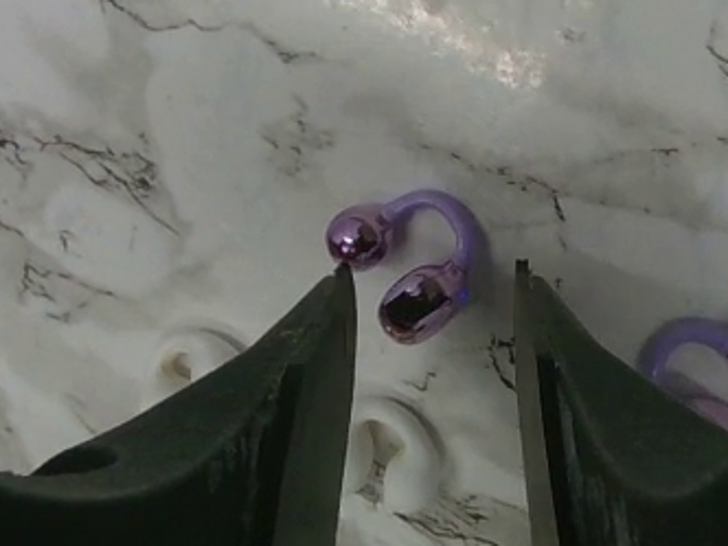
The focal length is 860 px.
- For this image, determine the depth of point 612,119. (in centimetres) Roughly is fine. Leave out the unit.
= 14
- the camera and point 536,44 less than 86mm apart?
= No
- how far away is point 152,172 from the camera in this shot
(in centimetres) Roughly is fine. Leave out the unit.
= 19
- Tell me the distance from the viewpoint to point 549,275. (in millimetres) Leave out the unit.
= 161
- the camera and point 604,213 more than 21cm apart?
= No
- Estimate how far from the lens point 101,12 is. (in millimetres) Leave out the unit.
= 180
